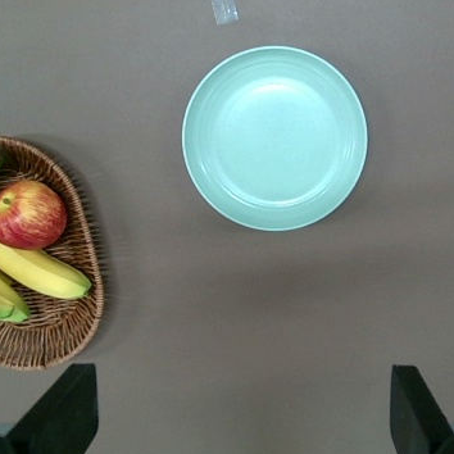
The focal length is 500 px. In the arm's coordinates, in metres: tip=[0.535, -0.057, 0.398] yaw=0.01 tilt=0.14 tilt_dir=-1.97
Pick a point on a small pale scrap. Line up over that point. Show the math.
Small pale scrap: at (223, 7)
Where the gripper would land: (287, 168)
Error right in the picture ≈ -0.066 m
Error up in the picture ≈ 0.174 m
Picture right, in the arm's axes = (cos(yaw), sin(yaw)) = (cos(0.01), sin(0.01)) = (1.000, 0.010)
Picture up, in the arm's axes = (-sin(yaw), cos(yaw)) = (-0.010, 1.000)
Move = error right × picture right + error up × picture up = -0.066 × (1.000, 0.010) + 0.174 × (-0.010, 1.000) = (-0.068, 0.173) m
Target = tip + move = (0.535, -0.057) + (-0.068, 0.173) = (0.467, 0.116) m
Distance to move = √((-0.068)² + 0.173²) = 0.186 m
Lined up before the move (within 0.02 m)? 0.186 ≥ 0.02, so no
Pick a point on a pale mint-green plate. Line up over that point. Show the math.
Pale mint-green plate: at (273, 136)
Where the gripper would land: (287, 168)
Error right in the picture ≈ -0.015 m
Error up in the picture ≈ 0.035 m
Picture right, in the arm's axes = (cos(yaw), sin(yaw)) = (cos(0.01), sin(0.01)) = (1.000, 0.010)
Picture up, in the arm's axes = (-sin(yaw), cos(yaw)) = (-0.010, 1.000)
Move = error right × picture right + error up × picture up = -0.015 × (1.000, 0.010) + 0.035 × (-0.010, 1.000) = (-0.015, 0.035) m
Target = tip + move = (0.535, -0.057) + (-0.015, 0.035) = (0.520, -0.022) m
Distance to move = √((-0.015)² + 0.035²) = 0.038 m
Lined up before the move (within 0.02 m)? 0.038 ≥ 0.02, so no
